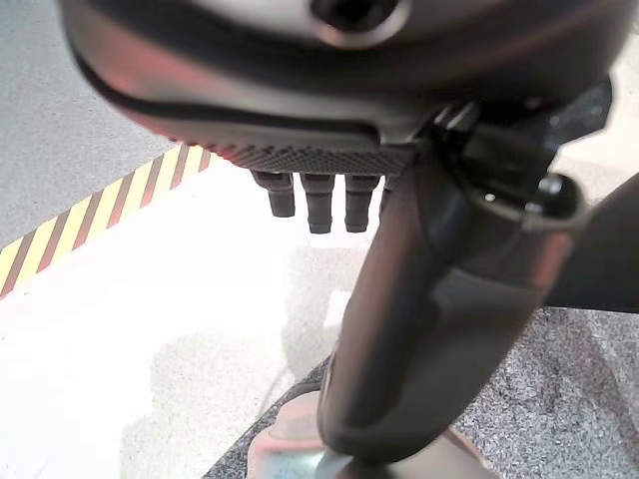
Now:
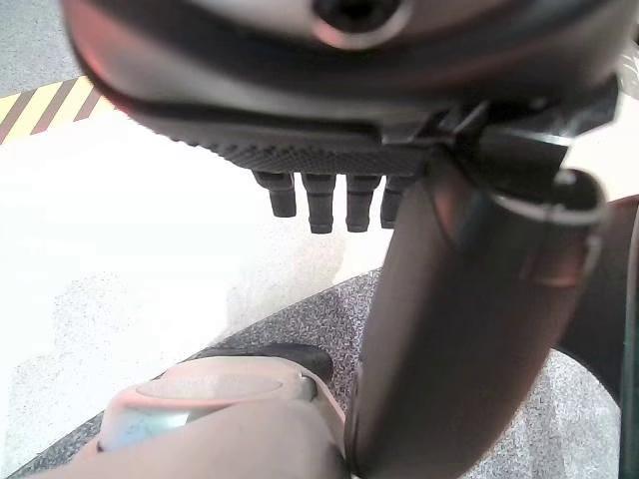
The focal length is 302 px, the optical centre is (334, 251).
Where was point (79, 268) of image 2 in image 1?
[169, 335]
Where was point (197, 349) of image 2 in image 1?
[285, 389]
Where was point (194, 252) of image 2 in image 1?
[262, 298]
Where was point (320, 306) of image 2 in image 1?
hidden
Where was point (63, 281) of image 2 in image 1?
[159, 349]
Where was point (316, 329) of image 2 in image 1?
hidden
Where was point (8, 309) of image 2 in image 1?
[117, 385]
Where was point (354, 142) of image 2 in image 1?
on the gripper
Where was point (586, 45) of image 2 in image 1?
on the gripper
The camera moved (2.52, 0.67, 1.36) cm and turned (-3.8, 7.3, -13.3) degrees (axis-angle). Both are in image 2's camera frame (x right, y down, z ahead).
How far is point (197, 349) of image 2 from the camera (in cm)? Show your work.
Match in image 1: (285, 389)
Lens distortion: small
Corrected for the turn = (285, 389) rotated by (3.8, -7.3, 13.3) degrees = (218, 351)
Shift in x = 218 − 197 = 21 px
Pixels from centre = 218 − 334 = -116 px
Depth = (focal length × move right − pixels from centre × move ahead) ÷ shift = (302 × 2.52 − (-116) × 1.36) ÷ 21 = (761.04 − (-157.76)) ÷ 21 = 918.8 ÷ 21 = 43.8 cm
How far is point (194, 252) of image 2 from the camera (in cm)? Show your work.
Match in image 1: (262, 298)
Lens distortion: small
Corrected for the turn = (262, 298) rotated by (3.8, -7.3, 13.3) degrees = (214, 256)
Shift in x = 214 − 194 = 20 px
Pixels from centre = 214 − 334 = -120 px
Depth = (focal length × move right − pixels from centre × move ahead) ÷ shift = (302 × 2.52 − (-120) × 1.36) ÷ 20 = (761.04 − (-163.2)) ÷ 20 = 924.24 ÷ 20 = 46.2 cm
